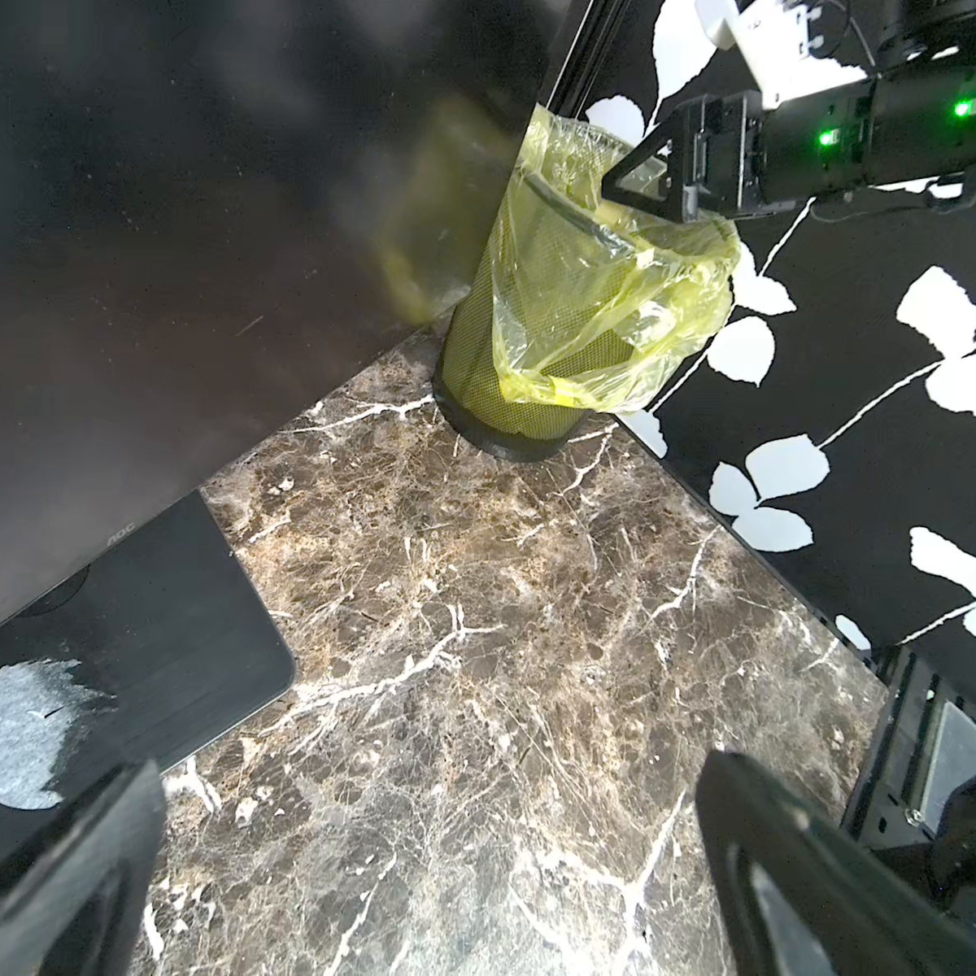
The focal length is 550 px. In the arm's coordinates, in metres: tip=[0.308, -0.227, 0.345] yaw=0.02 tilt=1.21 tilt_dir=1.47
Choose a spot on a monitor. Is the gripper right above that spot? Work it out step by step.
Monitor: pixel (75, 338)
Where the gripper would land: (266, 929)
Error right in the picture ~ -0.106 m
Error up in the picture ~ 0.121 m
Picture right, in the arm's axes = (cos(yaw), sin(yaw)) = (cos(0.02), sin(0.02)) = (1.000, 0.020)
Picture up, in the arm's axes = (-sin(yaw), cos(yaw)) = (-0.020, 1.000)
Move = error right * picture right + error up * picture up = -0.106 * (1.000, 0.020) + 0.121 * (-0.020, 1.000) = (-0.108, 0.119) m
New position = tip + move = (0.308, -0.227) + (-0.108, 0.119) = (0.200, -0.108) m
Length of the move = sqrt((-0.108)**2 + 0.119**2) = 0.161 m
Lined up (within 0.02 m)? 0.161 >= 0.02, so no
